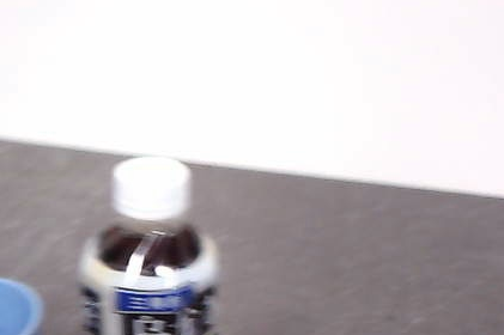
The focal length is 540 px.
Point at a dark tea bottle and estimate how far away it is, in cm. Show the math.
Pixel: (149, 269)
Edge pixels: (81, 287), (217, 276)
Size in pixels = √((217 − 81)² + (287 − 276)²) = 136 px
True size ≈ 6.0 cm
Distance from the camera = focal length × true size ÷ size in pixels = 540 × 6.0 ÷ 136 = 23.8 cm
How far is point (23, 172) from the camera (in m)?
0.710
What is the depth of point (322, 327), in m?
0.462
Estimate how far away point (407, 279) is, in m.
0.528
